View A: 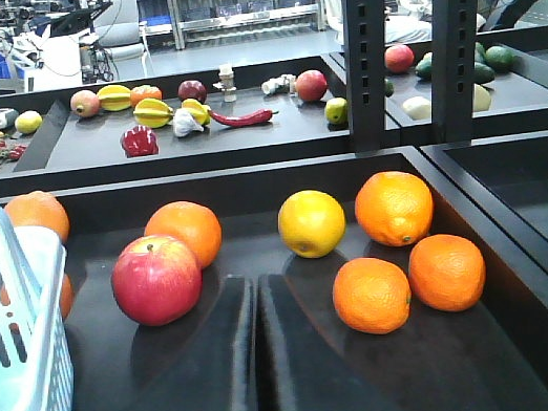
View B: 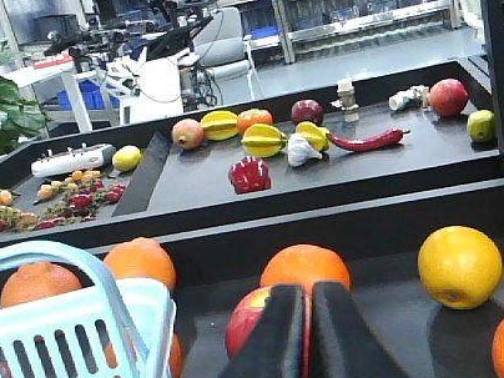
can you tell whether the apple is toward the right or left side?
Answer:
Right.
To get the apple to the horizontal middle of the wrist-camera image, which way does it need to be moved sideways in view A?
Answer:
Right.
